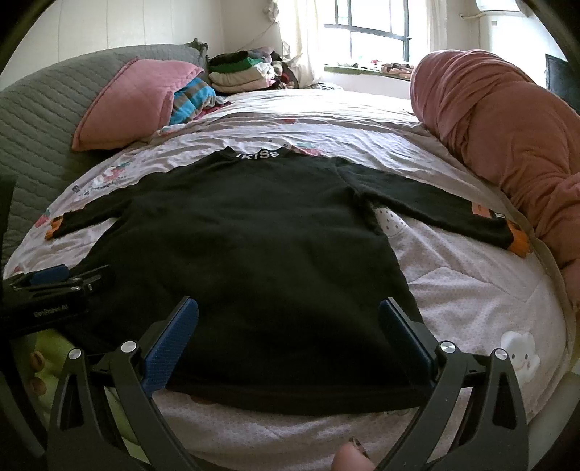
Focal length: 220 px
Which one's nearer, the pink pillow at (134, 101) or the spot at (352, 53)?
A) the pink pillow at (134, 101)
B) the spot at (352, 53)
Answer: A) the pink pillow at (134, 101)
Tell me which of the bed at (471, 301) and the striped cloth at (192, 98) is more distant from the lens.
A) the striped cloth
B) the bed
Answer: A) the striped cloth
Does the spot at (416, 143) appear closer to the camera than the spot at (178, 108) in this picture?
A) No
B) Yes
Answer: B) Yes
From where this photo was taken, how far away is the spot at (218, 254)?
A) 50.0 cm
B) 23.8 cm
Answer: B) 23.8 cm
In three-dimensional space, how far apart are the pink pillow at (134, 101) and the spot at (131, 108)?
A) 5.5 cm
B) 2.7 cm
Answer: B) 2.7 cm
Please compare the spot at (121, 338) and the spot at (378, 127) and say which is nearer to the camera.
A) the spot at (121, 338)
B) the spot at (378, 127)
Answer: A) the spot at (121, 338)
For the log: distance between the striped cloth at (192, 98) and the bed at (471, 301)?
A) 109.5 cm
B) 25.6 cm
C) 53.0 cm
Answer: A) 109.5 cm
